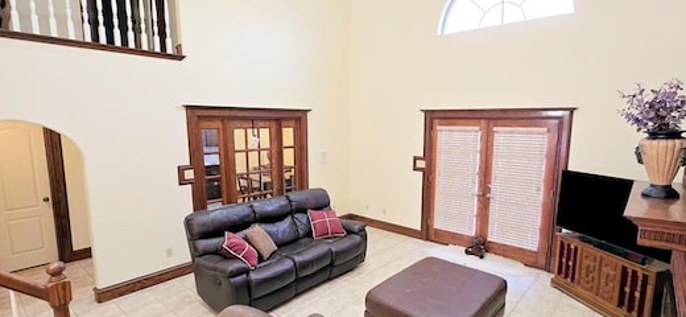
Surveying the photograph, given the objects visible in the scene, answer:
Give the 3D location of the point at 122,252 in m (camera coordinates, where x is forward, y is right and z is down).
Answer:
(3.65, -2.31, 0.99)

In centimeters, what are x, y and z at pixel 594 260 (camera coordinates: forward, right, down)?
(328, 246, 100)

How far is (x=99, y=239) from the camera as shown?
3500 mm

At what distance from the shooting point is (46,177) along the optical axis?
4.36m

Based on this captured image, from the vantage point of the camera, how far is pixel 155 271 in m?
3.90

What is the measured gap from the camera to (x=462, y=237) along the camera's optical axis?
4.93 m

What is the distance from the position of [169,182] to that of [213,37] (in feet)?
5.87

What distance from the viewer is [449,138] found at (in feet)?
16.2

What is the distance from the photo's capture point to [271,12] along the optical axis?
15.9 ft

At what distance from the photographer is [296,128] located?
5.39 meters

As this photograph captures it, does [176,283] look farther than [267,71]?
No

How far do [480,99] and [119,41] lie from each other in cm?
421

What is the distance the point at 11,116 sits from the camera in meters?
3.00

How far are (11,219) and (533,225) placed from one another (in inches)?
249

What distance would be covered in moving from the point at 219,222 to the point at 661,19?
481cm

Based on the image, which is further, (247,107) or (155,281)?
(247,107)

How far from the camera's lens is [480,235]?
4.73m

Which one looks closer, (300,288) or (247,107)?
(300,288)

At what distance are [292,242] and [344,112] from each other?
8.92 ft

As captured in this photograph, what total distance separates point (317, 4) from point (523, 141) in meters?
3.62

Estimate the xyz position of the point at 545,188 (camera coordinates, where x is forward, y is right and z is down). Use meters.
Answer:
(4.13, 2.47, 0.36)
